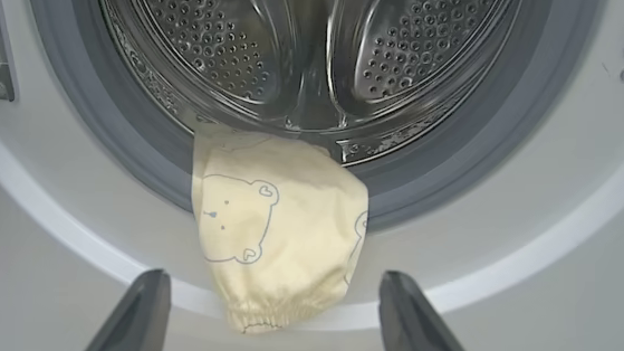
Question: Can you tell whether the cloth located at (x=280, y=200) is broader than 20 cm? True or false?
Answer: false

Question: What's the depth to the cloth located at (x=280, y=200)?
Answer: 382 mm

